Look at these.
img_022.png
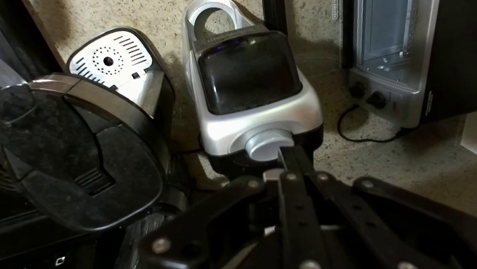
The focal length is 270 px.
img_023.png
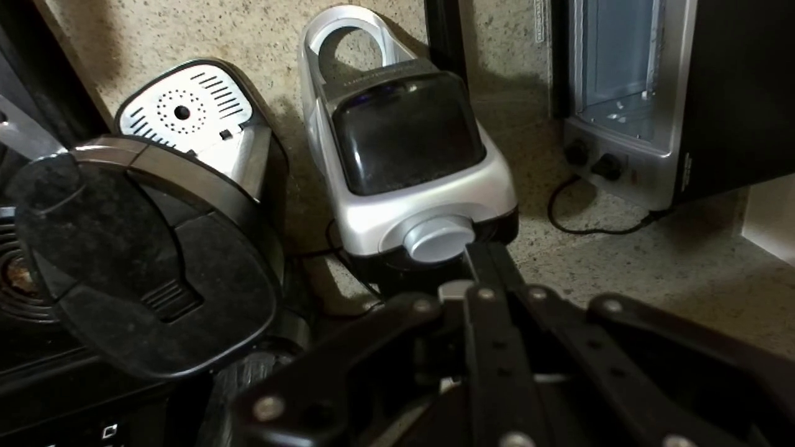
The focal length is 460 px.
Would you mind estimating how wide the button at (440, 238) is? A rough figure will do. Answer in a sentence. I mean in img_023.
Measured across, the button at (440, 238) comes to 25 mm.
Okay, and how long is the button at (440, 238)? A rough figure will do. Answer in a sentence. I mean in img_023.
At its longest, the button at (440, 238) measures roughly 40 mm.
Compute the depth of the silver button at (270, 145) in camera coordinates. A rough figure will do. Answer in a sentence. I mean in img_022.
The camera's distance to the silver button at (270, 145) comes out to 219 mm.
